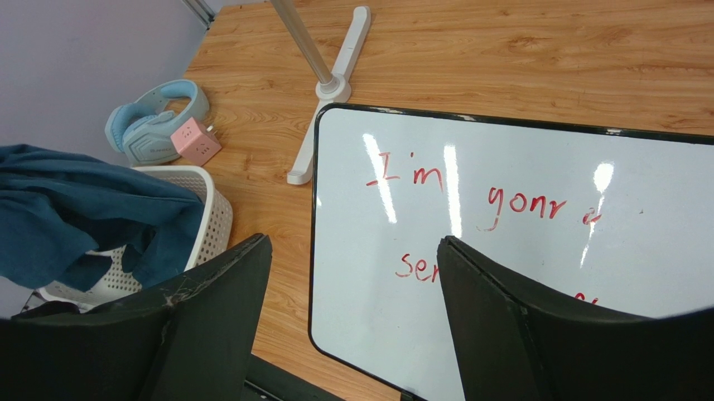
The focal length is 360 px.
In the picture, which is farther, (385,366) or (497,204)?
(385,366)

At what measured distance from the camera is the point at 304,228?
55.6 cm

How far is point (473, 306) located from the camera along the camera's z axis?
0.337 feet

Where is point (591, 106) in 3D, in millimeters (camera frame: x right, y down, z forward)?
(310, -120, 462)

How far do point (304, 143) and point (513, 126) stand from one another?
0.381 metres

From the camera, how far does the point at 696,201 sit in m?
0.232

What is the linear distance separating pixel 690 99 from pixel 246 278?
549mm

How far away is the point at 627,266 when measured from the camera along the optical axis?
0.260m

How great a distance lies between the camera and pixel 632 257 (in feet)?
0.842

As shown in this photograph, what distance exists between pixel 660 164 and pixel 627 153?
2.0 cm

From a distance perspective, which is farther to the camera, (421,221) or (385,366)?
(385,366)

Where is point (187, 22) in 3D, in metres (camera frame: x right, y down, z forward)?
(-0.429, -0.460, 0.926)

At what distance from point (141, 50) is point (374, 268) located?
0.818 metres

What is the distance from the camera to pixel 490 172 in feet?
0.967

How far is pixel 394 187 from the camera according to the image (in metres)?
0.343

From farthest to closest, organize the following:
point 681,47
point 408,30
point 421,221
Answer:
point 408,30
point 681,47
point 421,221

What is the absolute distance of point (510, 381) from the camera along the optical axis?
0.079 m

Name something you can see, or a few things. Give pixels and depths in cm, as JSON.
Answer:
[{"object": "whiteboard", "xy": [352, 242], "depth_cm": 38.2}]
